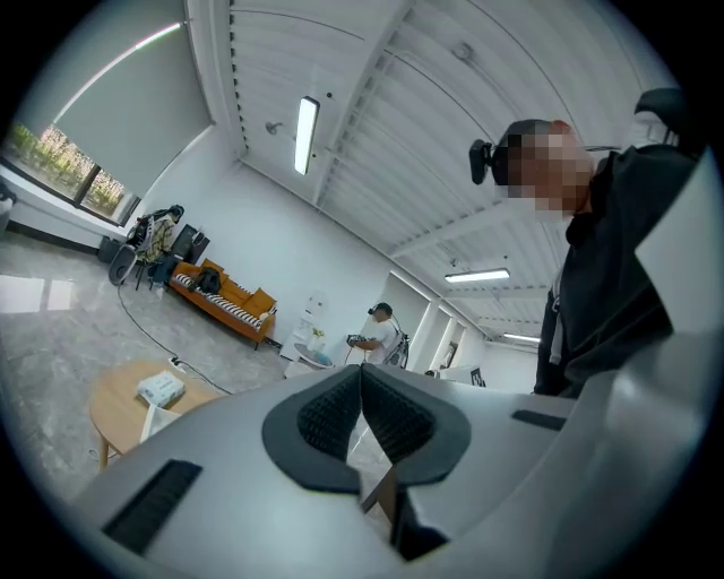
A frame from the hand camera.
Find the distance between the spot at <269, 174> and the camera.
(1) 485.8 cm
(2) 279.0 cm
2
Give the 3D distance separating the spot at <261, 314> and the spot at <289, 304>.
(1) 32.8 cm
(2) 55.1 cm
2
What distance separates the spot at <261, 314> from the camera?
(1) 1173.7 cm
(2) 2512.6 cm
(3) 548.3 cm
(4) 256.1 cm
4
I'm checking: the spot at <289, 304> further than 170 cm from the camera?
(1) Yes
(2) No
1
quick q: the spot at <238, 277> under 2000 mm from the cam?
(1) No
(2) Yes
1
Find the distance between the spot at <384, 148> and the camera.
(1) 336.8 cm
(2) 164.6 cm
2
